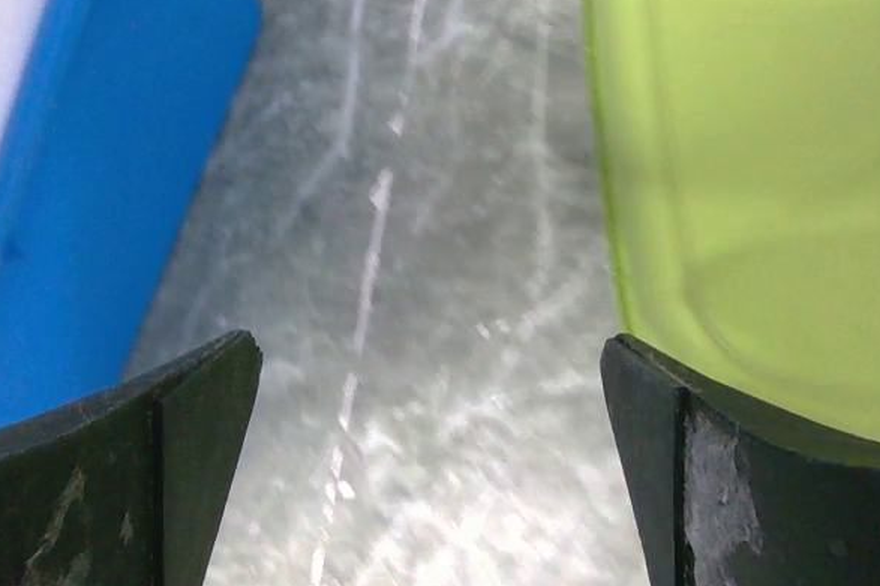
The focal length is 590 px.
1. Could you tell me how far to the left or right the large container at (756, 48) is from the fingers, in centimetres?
right: 12.8 centimetres
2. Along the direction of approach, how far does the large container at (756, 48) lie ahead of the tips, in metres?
0.143 metres
